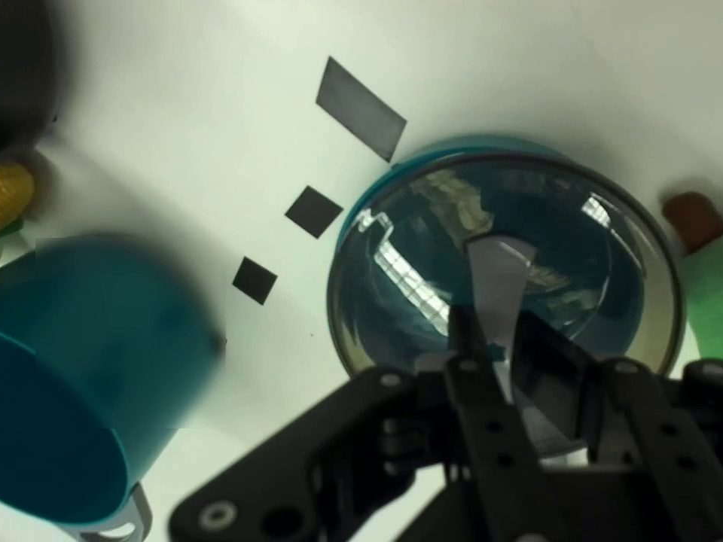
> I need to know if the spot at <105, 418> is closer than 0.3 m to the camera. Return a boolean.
true
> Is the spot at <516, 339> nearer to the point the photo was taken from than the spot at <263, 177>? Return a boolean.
true
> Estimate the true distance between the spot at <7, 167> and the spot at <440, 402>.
around 0.236 m
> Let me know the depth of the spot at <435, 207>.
around 0.170 m
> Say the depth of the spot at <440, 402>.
around 0.121 m
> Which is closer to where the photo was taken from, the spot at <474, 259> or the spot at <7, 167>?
the spot at <474, 259>
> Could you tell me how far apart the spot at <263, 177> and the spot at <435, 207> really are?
around 0.095 m
